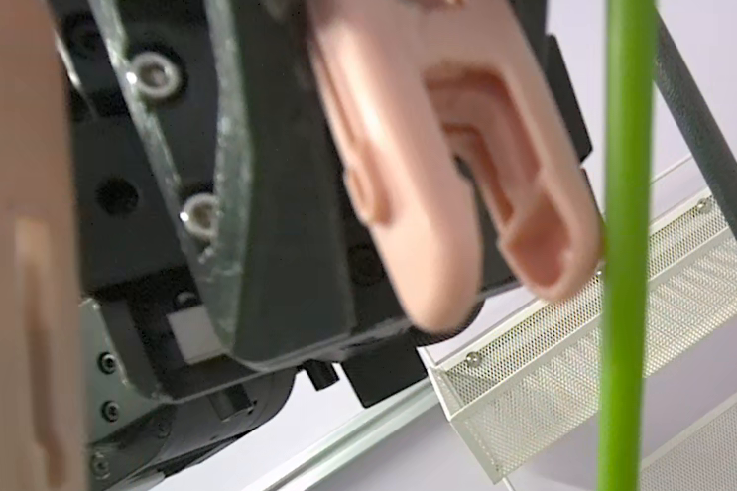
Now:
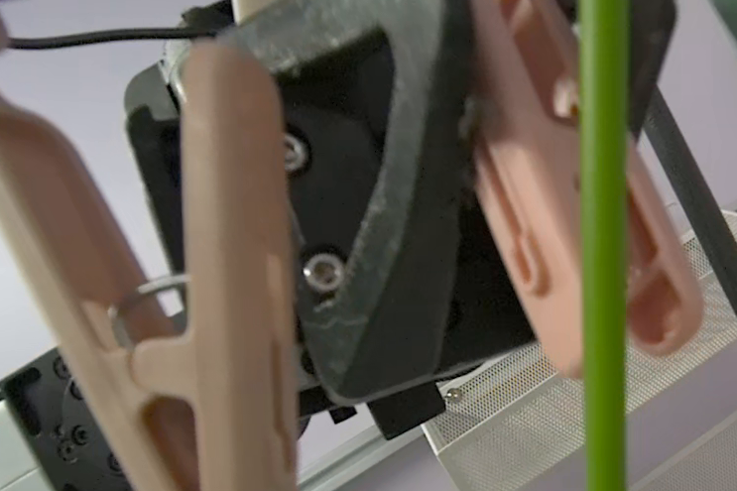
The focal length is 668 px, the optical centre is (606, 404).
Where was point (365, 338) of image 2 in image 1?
[246, 291]
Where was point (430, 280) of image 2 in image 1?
[298, 214]
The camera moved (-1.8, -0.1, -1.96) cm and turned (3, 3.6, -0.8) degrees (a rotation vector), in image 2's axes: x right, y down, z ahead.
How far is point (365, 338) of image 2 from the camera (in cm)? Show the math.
Same point in image 1: (246, 291)
Lens distortion: small, but non-square pixels can throw off triangulation
Estimated depth ~ 11.2 cm
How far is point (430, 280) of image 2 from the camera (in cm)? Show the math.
Same point in image 1: (298, 214)
Lens distortion: small, but non-square pixels can throw off triangulation
Estimated depth ~ 10.6 cm
